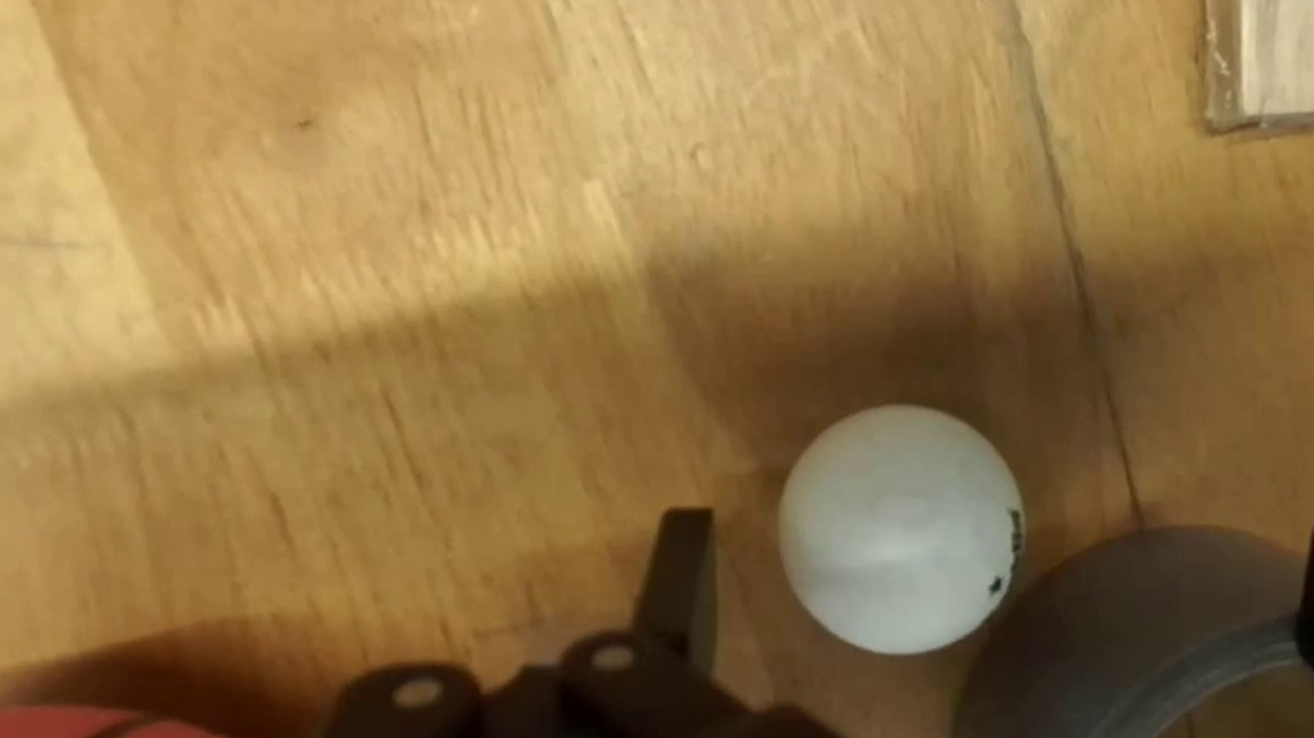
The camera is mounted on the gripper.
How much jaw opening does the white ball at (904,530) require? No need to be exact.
Probably around 4 centimeters.
